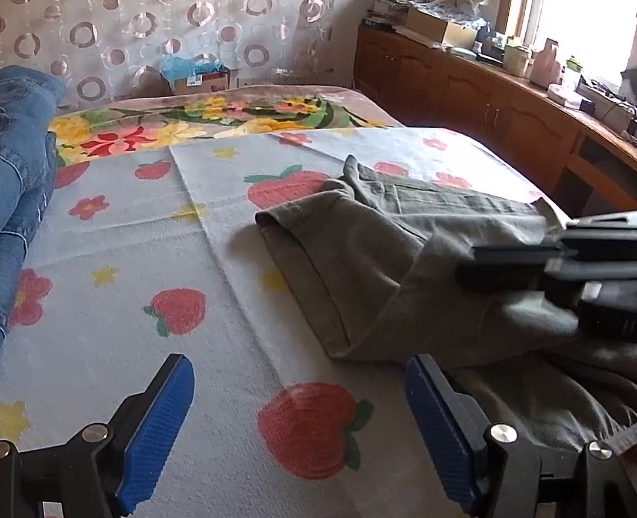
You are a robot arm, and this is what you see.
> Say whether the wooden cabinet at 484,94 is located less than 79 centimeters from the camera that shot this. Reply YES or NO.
NO
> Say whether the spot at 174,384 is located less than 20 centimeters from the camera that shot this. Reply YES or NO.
YES
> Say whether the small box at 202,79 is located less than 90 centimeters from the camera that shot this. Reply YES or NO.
NO
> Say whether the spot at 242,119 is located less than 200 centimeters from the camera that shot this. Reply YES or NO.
YES
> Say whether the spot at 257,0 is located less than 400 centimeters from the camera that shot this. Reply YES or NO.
YES
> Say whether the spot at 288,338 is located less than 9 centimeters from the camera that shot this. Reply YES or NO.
NO
